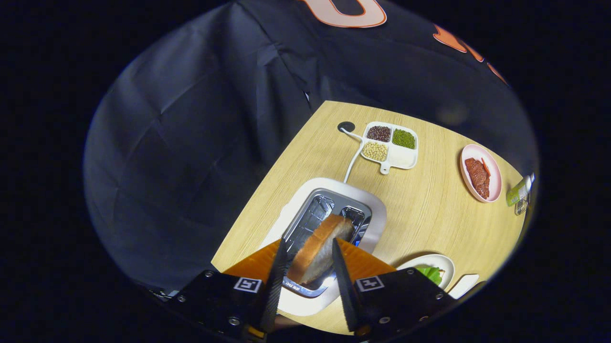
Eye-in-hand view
Operator: What is the distance between the camera and the table port? [centimetres]
Robot: I'd say 48.2 cm.
Operator: Give a pixel on a white toaster, and its distance along the optical axis in centimetres.
Robot: <377, 205>, 17.1 cm
